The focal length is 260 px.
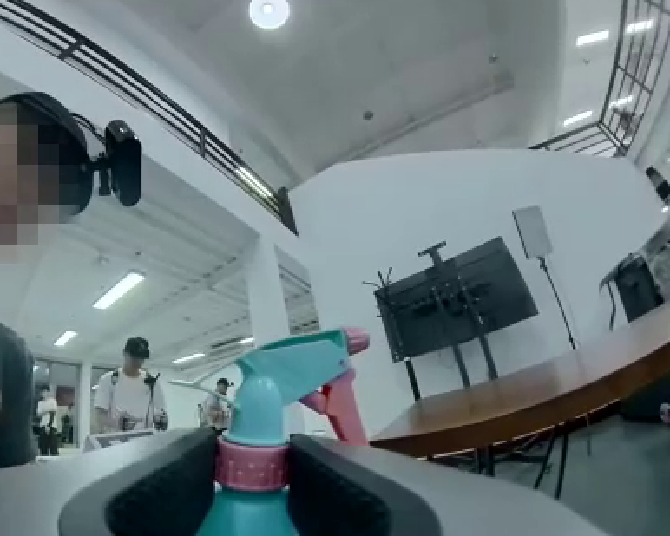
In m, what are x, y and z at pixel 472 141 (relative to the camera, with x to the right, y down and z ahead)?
(2.727, -2.426, 4.921)

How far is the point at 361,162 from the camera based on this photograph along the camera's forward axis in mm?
3029

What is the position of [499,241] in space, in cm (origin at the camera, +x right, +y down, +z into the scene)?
(127.5, -21.9, 201.4)

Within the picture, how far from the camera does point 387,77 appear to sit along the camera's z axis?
3.799m

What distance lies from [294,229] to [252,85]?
223.2 cm

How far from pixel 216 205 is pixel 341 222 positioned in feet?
4.505

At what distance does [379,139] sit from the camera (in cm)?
477.2

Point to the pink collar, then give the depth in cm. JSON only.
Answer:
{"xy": [250, 465], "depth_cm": 8.0}

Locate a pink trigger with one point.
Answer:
(342, 399)

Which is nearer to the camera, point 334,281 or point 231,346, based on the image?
point 334,281

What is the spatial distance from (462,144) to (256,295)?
4921 mm

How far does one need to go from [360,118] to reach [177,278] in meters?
3.832

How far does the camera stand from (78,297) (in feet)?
7.529

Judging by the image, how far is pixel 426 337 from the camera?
2.032 meters

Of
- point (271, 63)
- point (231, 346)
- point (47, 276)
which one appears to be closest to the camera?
point (47, 276)

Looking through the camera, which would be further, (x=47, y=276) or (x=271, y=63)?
(x=271, y=63)

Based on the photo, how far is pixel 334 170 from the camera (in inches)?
123.85

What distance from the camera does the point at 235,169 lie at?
8.955 ft

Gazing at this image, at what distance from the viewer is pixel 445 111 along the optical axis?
455.7cm
